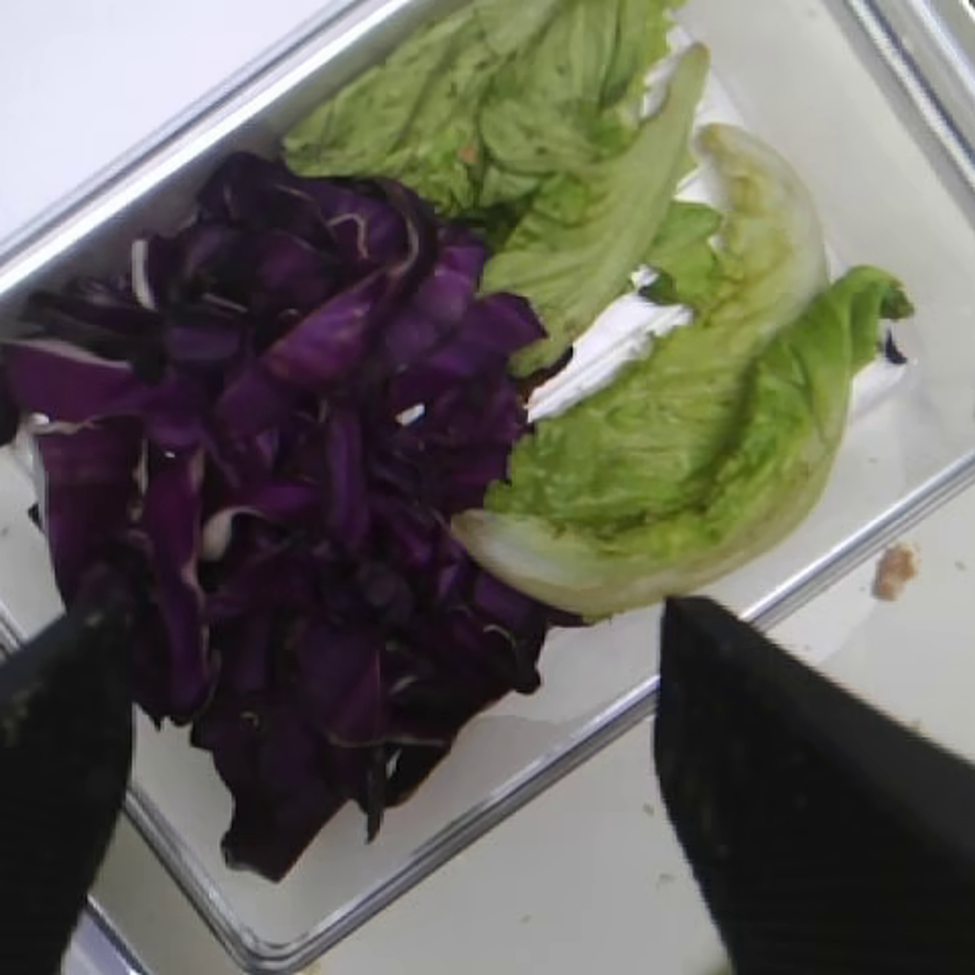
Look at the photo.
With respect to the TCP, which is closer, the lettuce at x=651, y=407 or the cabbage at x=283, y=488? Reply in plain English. My pick is the cabbage.
